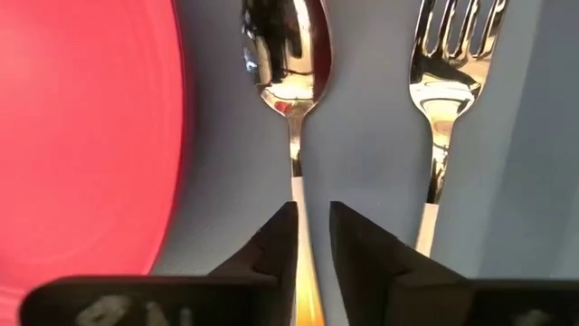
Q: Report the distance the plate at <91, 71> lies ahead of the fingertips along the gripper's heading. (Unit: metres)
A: 0.044m.
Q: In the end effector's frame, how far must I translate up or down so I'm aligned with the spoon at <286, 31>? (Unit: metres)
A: Up: 0.064m.
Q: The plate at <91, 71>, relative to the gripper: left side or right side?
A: Left.
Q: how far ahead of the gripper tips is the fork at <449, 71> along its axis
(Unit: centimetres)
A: 1.4cm.
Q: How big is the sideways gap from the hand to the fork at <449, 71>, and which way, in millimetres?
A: Right: 47mm.
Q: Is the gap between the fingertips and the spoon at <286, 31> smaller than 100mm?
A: Yes.
